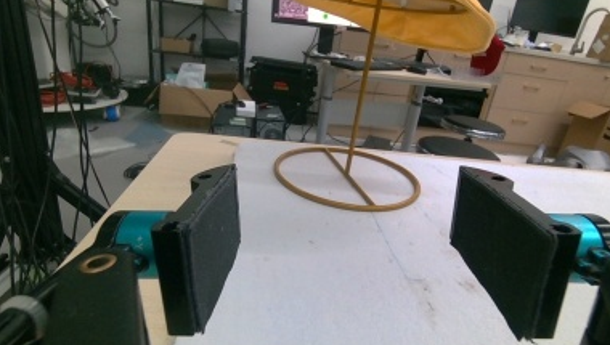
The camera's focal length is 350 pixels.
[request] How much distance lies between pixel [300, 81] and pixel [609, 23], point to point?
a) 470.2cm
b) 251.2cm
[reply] b
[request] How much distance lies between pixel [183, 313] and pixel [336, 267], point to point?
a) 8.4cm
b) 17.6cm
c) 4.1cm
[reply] b
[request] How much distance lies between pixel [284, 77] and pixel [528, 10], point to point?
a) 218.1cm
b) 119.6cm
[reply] a
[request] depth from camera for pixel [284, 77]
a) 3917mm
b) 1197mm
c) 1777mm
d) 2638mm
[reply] d
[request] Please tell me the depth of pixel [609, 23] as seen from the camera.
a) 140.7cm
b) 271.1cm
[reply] b
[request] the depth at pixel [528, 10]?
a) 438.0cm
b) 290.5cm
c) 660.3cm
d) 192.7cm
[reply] b
